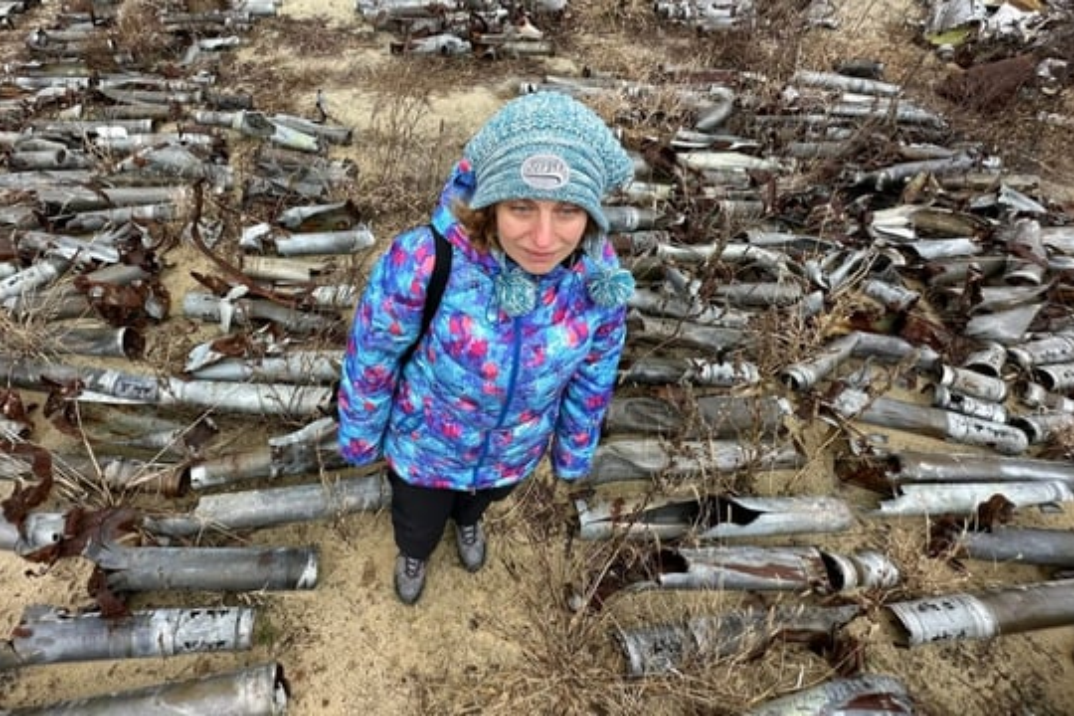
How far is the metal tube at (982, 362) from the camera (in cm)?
428.1
